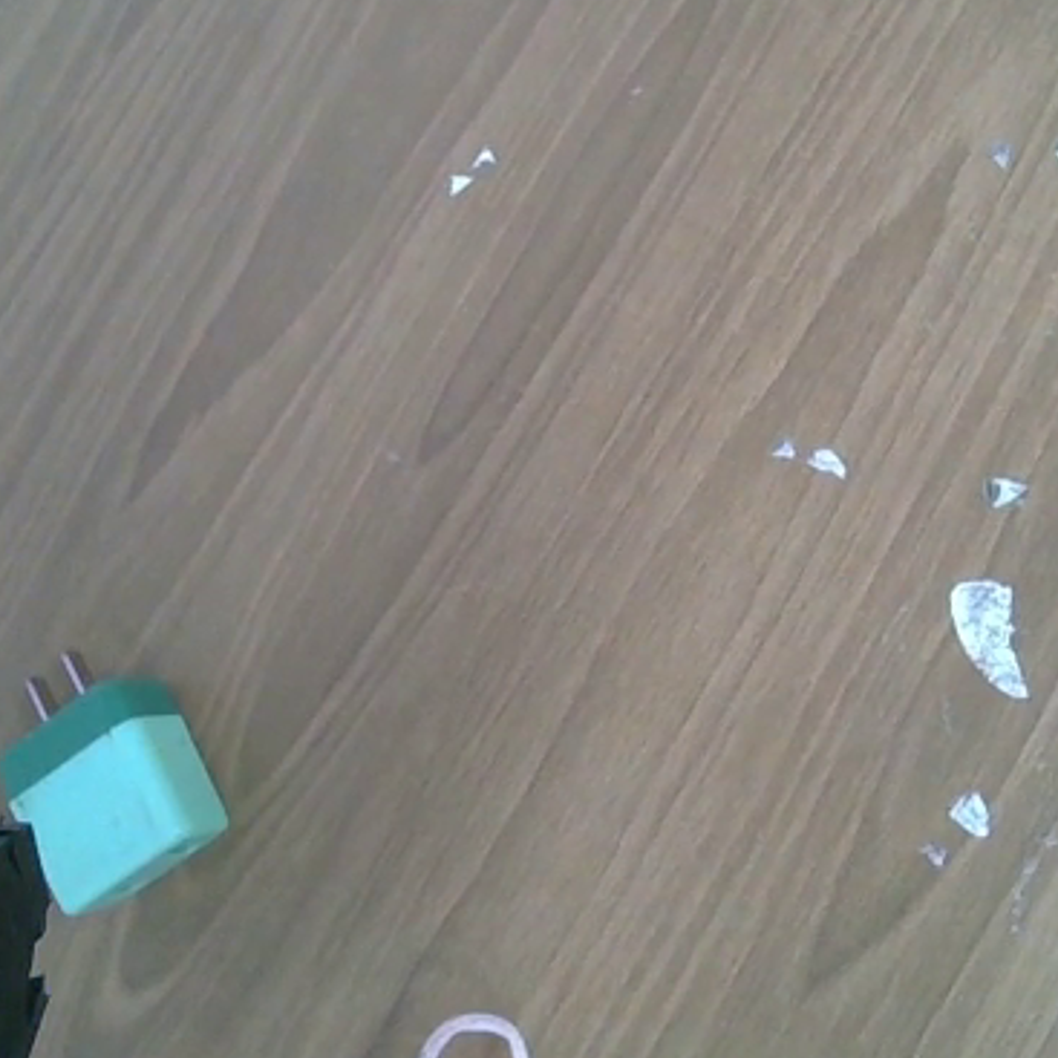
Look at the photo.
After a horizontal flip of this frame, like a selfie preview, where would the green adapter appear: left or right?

right

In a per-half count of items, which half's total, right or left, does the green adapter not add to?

right

